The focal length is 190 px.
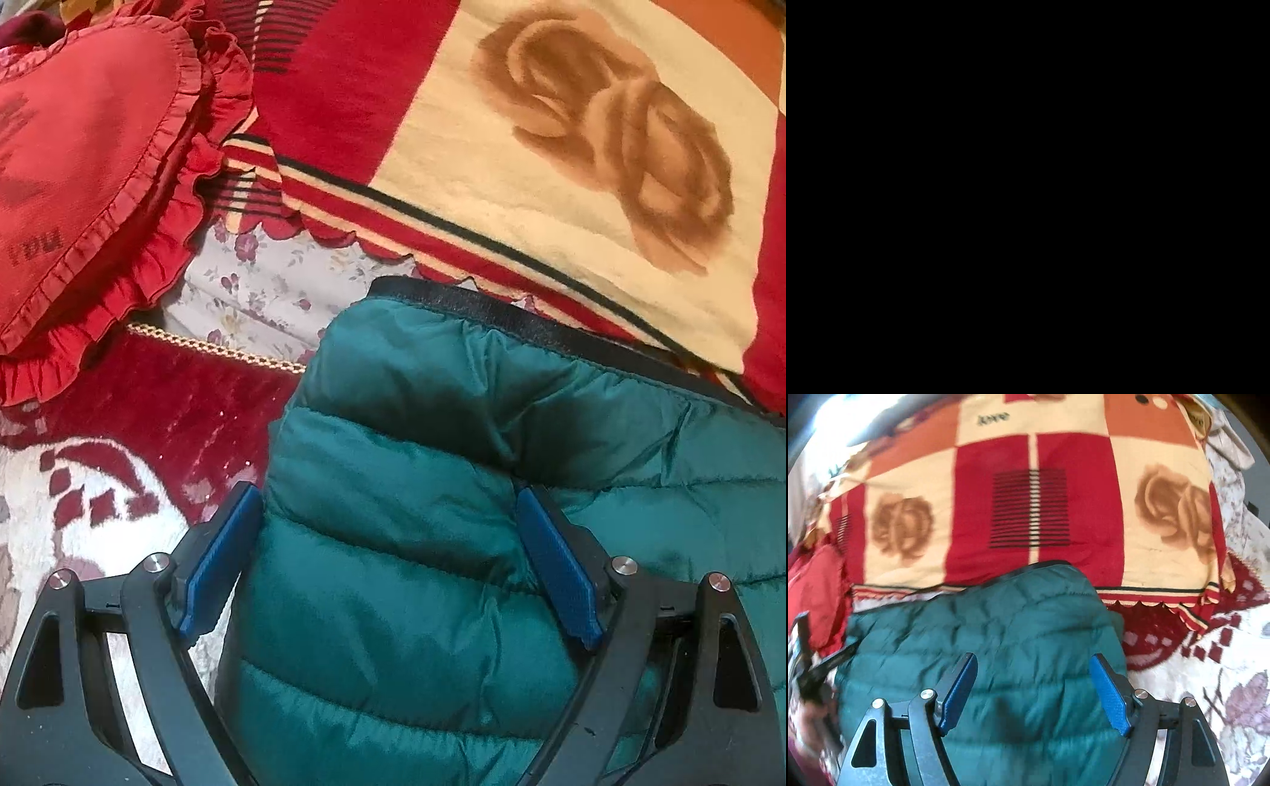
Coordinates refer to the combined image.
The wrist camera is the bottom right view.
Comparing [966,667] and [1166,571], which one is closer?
[966,667]

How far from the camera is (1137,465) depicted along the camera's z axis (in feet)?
0.638

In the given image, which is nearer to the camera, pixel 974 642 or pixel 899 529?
pixel 974 642

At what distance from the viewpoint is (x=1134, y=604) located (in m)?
0.249

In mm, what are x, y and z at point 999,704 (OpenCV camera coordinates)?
(-24, 72, 124)

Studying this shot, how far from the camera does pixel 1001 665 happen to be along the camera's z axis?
14.2 cm

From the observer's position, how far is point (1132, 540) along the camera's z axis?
232 mm

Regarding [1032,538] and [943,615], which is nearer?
[943,615]

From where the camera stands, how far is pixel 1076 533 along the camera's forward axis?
24.7cm

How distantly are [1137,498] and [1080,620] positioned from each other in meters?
0.221

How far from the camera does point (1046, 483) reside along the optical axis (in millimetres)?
236

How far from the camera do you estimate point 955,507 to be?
0.257 m

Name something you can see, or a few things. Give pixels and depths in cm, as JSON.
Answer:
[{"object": "jacket", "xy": [999, 630], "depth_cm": 17.0}]

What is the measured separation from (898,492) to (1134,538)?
438 millimetres

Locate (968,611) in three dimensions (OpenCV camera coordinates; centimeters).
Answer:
(-6.8, 0.4, 19.4)

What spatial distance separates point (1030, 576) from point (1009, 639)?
7.6 cm

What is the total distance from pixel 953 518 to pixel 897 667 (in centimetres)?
23.8

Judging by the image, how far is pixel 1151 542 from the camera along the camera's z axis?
0.223 meters
